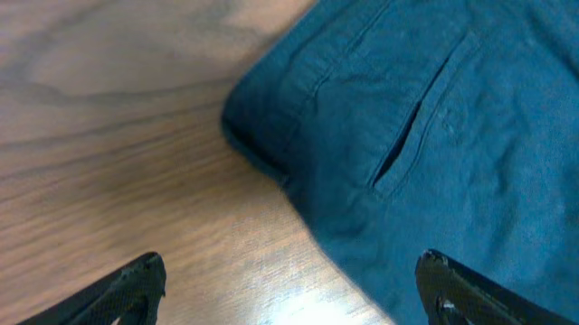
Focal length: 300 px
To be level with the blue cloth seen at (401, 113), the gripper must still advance 0.122m.
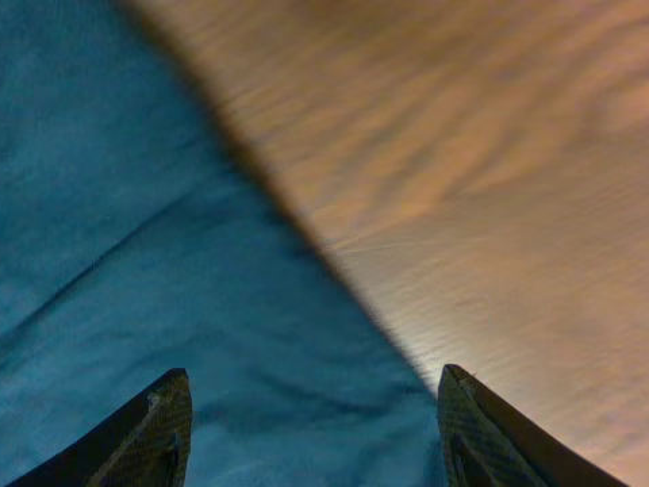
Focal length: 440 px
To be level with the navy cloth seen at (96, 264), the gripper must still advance 0.135m.
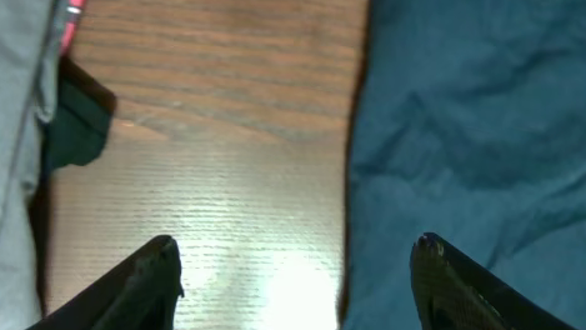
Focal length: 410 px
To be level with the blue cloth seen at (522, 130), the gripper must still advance 0.190m.
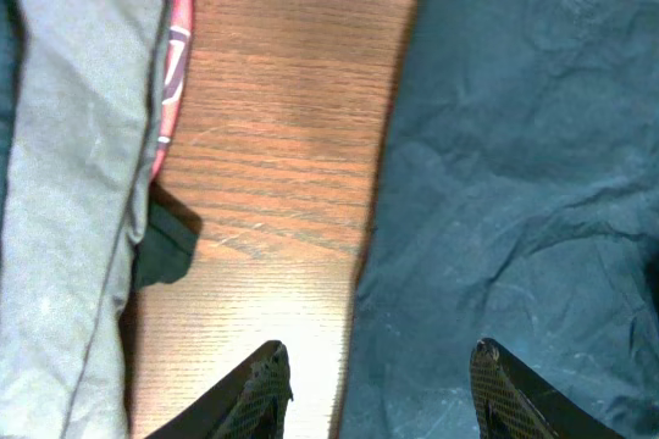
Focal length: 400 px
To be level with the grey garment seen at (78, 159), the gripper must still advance 0.145m.
